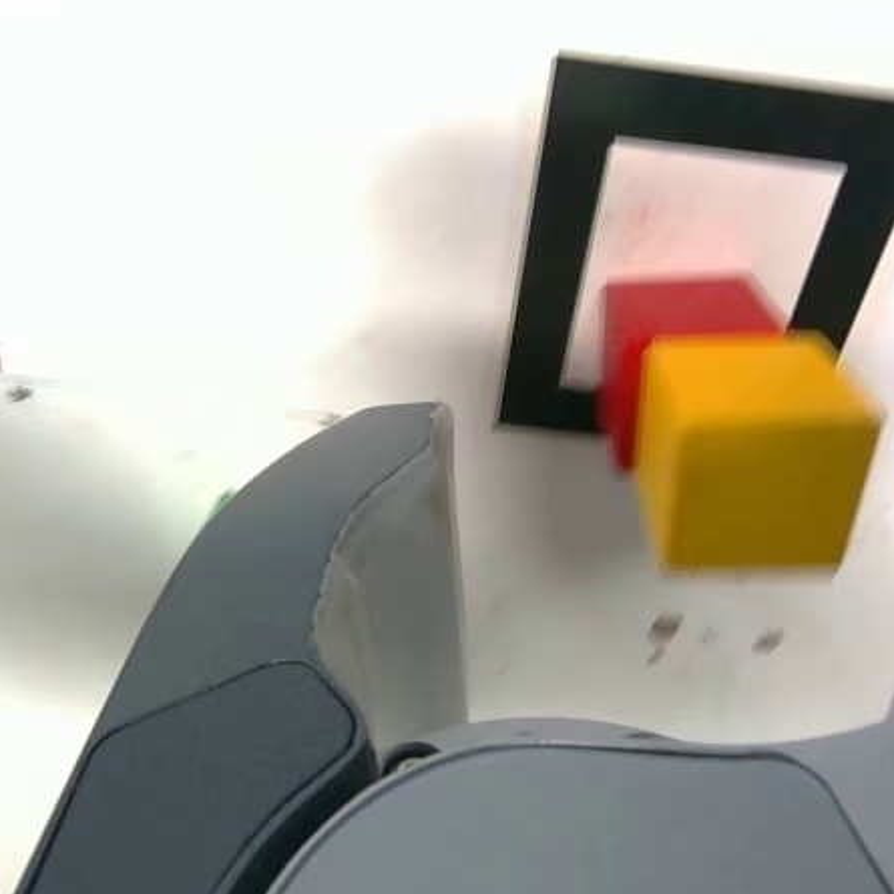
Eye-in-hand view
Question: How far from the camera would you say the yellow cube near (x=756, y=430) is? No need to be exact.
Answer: approx. 0.15 m

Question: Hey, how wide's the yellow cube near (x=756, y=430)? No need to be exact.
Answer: approx. 0.05 m

